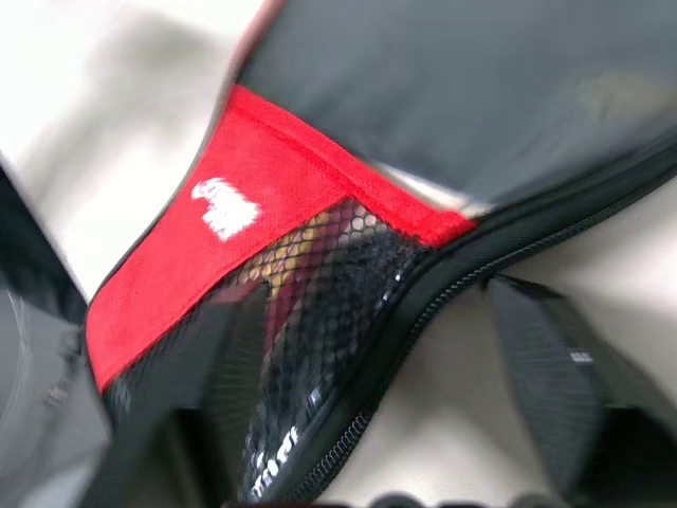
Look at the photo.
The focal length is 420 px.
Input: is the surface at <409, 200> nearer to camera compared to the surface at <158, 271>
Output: yes
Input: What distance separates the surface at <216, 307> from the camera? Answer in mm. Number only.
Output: 83
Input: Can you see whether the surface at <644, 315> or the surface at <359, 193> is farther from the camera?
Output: surface at <359, 193>
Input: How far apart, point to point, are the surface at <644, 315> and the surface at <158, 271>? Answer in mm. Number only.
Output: 150
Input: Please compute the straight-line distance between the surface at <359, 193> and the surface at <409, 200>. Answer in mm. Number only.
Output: 17
